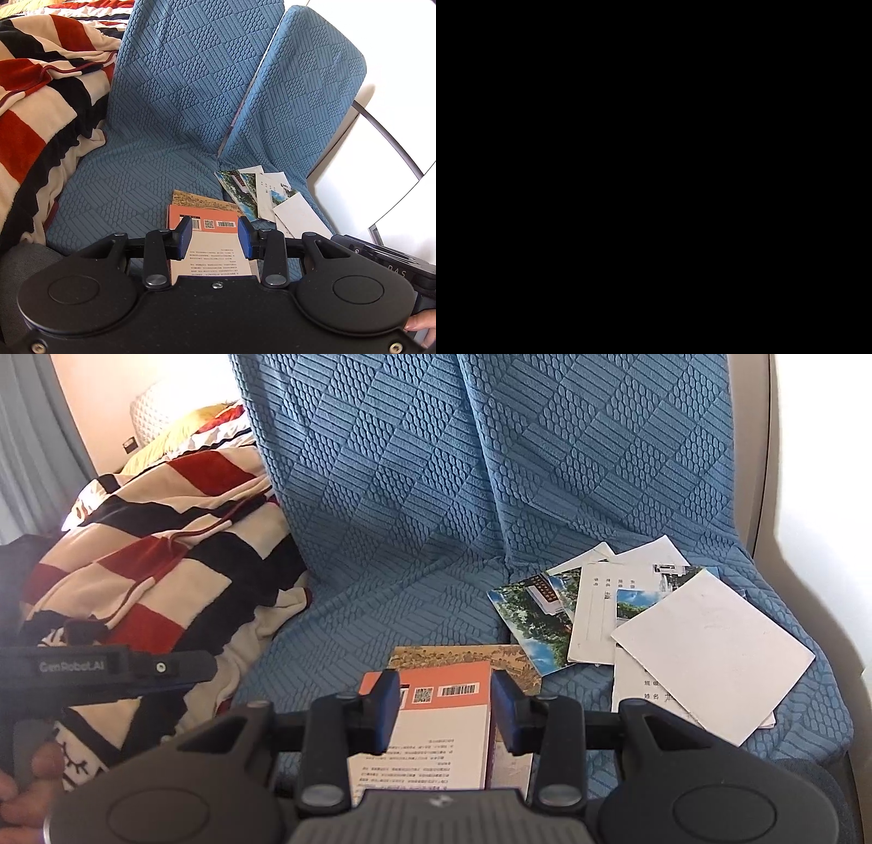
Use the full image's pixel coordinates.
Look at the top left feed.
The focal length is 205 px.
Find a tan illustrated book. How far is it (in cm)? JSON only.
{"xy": [201, 201], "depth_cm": 46.8}
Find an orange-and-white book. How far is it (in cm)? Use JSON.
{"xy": [210, 243], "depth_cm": 36.4}
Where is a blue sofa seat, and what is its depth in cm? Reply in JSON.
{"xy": [122, 185], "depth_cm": 42.0}
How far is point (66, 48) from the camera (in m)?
0.363
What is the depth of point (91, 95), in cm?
41.0
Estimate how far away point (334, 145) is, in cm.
73.8
